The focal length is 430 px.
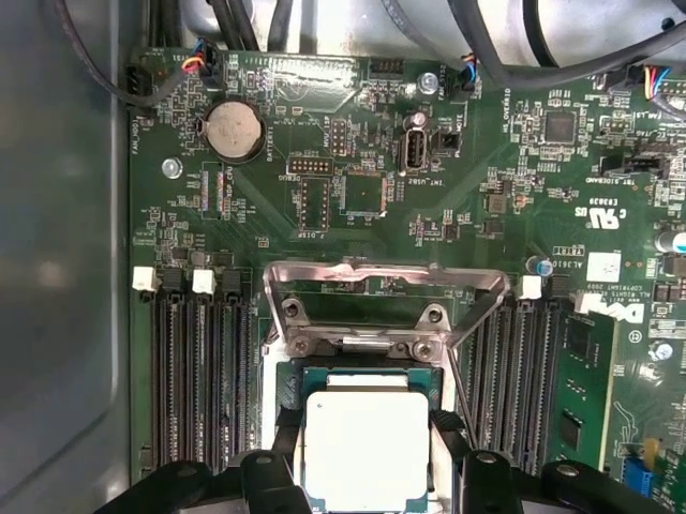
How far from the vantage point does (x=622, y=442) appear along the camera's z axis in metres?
0.175

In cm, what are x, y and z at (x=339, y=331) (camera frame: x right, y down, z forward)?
(-0.1, 2.6, 16.0)

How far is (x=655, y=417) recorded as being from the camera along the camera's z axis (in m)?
0.174

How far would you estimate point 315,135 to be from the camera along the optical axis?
16.0cm

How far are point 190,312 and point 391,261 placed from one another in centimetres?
7.9

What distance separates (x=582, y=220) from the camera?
166 millimetres

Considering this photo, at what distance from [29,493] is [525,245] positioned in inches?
7.11

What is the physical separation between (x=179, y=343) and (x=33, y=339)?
0.054 meters

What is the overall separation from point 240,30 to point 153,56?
35 millimetres

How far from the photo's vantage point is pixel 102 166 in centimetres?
14.7

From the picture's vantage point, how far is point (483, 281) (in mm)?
167

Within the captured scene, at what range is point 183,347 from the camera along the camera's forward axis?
0.537 feet

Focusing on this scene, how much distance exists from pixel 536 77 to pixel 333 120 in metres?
0.074

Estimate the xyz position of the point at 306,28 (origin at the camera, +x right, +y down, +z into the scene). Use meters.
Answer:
(-0.014, -0.096, 0.171)

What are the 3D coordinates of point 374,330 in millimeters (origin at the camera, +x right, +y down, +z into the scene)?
(13, 25, 162)

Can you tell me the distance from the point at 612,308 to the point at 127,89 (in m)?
0.203

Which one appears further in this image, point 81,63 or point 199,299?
point 199,299

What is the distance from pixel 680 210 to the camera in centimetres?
16.6

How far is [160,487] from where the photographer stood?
0.323ft

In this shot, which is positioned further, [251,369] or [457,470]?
[251,369]
